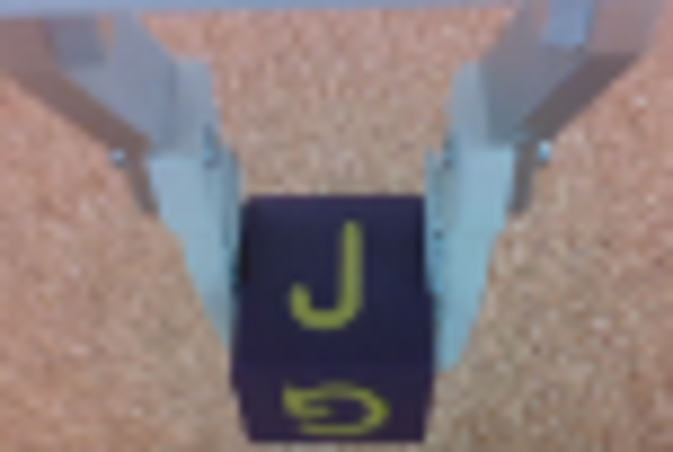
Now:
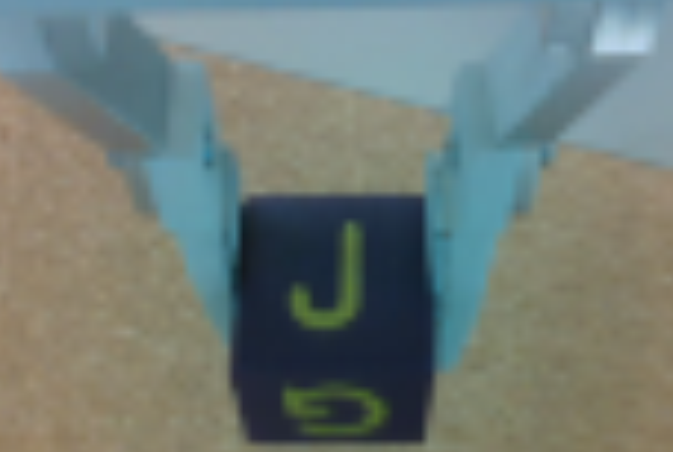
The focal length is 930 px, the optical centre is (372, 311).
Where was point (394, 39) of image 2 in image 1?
out of view
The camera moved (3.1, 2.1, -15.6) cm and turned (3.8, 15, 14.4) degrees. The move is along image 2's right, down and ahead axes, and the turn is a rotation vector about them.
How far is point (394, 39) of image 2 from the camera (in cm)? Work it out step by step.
In image 1: out of view, so can't triangulate
Depth ≈ 50.8 cm
